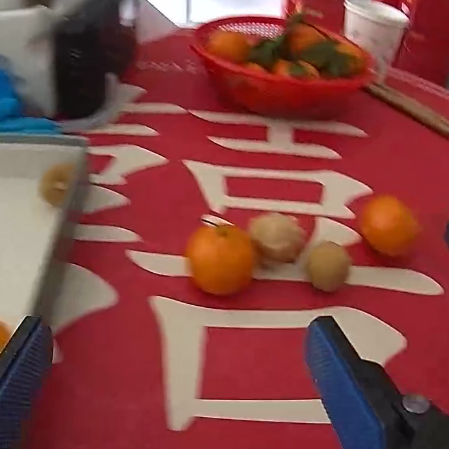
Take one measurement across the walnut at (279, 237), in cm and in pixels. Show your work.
Real size: about 2.9 cm
Endpoints: (267, 213), (292, 262)
Size in pixels = sqrt((292 - 267)^2 + (262 - 213)^2) = 55 px
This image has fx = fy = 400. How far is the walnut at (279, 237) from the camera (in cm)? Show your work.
Distance from the camera = focal length * real size / size in pixels = 400 * 2.9 / 55 = 21.1 cm
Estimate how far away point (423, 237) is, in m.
0.231
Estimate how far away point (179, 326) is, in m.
0.190
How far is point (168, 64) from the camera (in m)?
0.401
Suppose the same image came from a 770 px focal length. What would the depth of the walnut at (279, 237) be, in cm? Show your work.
Distance from the camera = focal length * real size / size in pixels = 770 * 2.9 / 55 = 40.6 cm
